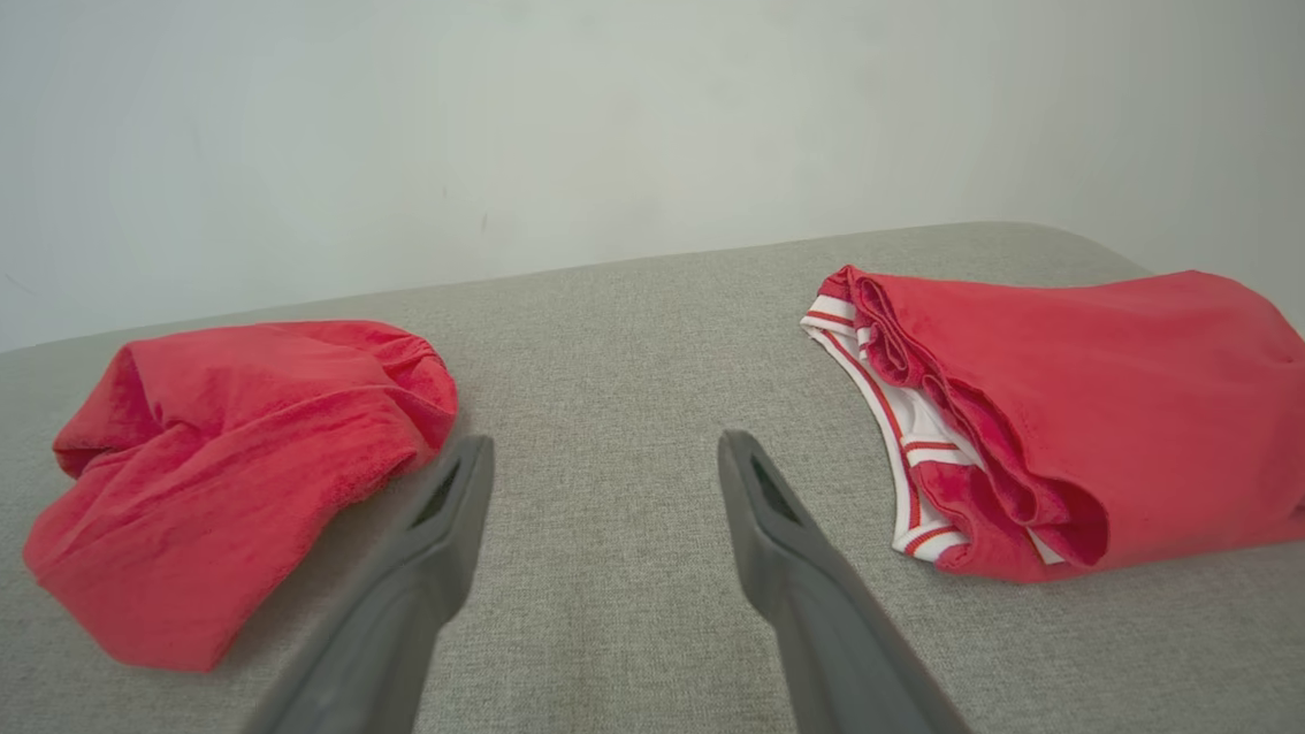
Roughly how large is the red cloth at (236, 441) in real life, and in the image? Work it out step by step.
Physical size: about 16.8 cm
Edge pixels: (65, 606), (361, 321)
Apparent size = sqrt((361 - 65)^2 + (606 - 321)^2) = 411 px
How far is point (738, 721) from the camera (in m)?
0.16
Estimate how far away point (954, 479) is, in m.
0.20
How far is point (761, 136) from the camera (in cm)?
55.8
